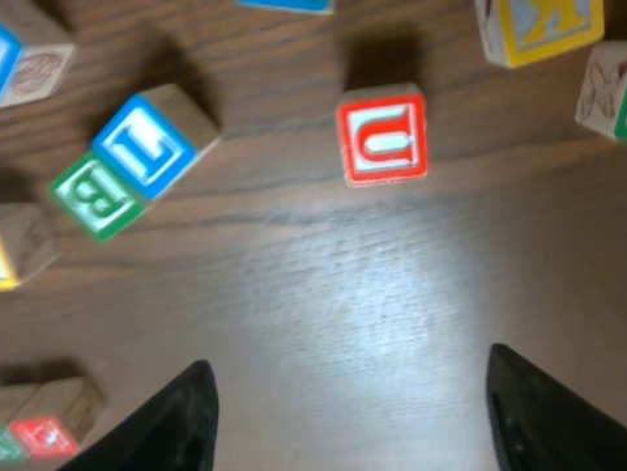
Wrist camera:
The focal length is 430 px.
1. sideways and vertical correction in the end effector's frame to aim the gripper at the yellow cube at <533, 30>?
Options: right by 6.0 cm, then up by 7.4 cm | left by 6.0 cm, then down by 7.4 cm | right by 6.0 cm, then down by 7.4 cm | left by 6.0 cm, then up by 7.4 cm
right by 6.0 cm, then up by 7.4 cm
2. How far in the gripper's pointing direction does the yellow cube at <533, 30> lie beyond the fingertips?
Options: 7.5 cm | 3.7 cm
7.5 cm
